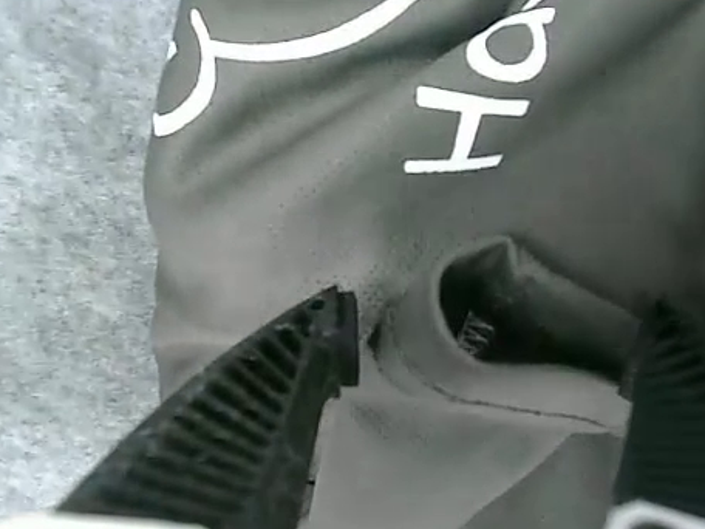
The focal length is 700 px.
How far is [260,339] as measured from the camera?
0.379 ft

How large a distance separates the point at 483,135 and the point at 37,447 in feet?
0.534

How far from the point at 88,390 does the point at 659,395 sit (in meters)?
0.153

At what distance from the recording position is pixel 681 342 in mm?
108

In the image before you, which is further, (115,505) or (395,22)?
(395,22)

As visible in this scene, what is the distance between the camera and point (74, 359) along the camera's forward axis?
0.193m

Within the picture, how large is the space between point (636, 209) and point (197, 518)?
0.291 ft

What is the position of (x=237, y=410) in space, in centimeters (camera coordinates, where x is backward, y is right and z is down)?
(-10.1, -1.6, 2.0)

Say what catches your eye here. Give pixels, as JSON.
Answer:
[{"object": "dark shirt", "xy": [424, 56]}]

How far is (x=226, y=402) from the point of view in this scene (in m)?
0.103

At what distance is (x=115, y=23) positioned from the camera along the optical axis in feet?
0.468

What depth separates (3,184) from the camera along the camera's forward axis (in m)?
0.165

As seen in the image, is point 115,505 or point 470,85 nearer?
point 115,505

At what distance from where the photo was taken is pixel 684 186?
125 mm

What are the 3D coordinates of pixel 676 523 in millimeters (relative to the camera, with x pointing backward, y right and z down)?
(-77, 35, 28)

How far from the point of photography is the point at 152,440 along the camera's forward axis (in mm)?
96

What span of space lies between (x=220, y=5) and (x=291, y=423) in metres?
0.074

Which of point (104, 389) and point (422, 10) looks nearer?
point (422, 10)
